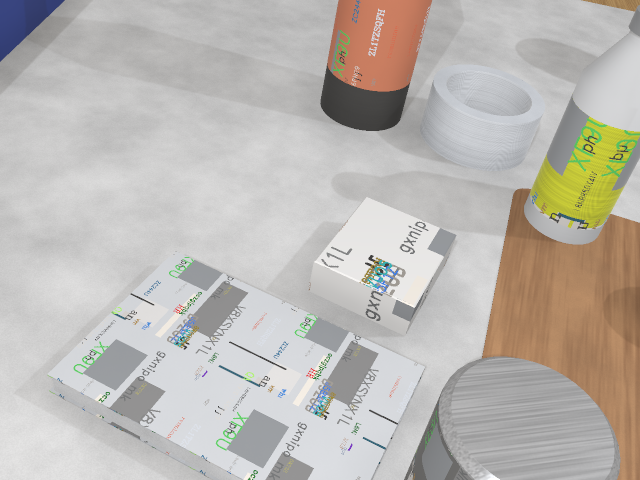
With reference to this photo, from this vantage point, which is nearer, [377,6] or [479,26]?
[377,6]

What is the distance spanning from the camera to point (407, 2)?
0.576 meters

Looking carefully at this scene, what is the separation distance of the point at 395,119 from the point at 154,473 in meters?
0.395

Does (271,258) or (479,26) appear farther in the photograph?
(479,26)

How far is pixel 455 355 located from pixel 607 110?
0.649 feet

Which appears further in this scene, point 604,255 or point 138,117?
point 138,117

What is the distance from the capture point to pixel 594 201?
0.543 metres

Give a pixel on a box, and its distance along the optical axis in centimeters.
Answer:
[382, 264], 47.7 centimeters

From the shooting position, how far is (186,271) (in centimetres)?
46.2

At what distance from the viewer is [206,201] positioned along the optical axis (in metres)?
0.541

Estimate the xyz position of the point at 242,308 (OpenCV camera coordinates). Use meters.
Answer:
(-0.047, 0.042, 0.446)

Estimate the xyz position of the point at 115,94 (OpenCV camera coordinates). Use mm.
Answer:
(-175, -125, 631)

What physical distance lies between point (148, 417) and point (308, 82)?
40.9cm

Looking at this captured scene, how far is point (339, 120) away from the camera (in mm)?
651

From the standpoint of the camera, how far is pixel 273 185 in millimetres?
569

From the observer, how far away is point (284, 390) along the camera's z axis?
0.405 m

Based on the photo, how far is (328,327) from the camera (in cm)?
44.5

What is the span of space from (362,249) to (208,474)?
17.9 cm
